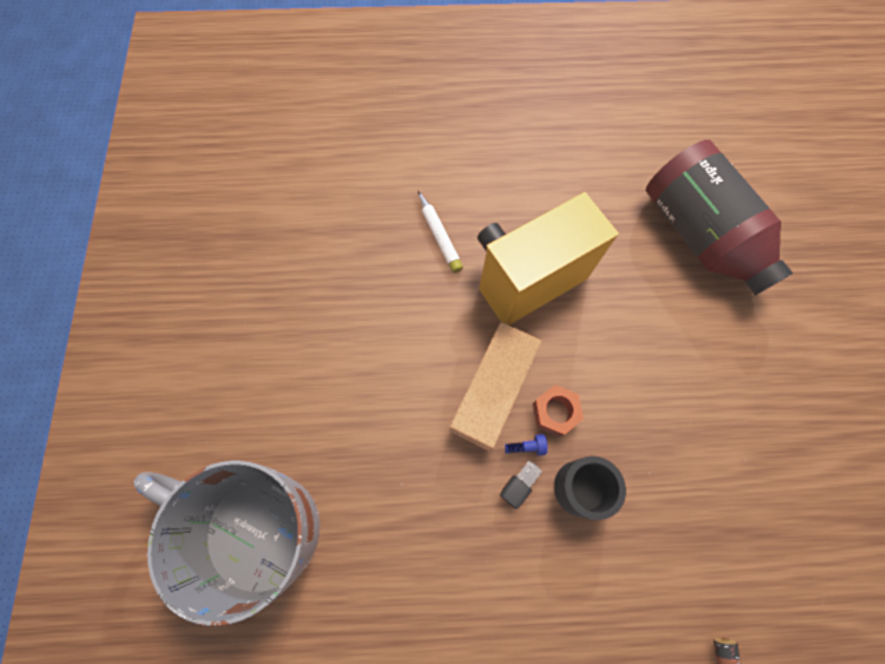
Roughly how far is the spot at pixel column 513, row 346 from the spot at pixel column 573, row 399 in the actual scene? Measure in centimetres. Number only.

6

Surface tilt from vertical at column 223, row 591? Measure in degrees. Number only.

6

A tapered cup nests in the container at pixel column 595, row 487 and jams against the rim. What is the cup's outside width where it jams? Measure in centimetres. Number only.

3

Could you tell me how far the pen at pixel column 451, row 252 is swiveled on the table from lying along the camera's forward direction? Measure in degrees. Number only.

26

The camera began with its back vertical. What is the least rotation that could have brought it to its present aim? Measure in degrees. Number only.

71

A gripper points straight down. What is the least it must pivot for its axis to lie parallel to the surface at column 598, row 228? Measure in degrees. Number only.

90

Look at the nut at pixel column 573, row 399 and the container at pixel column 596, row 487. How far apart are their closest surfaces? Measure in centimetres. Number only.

2

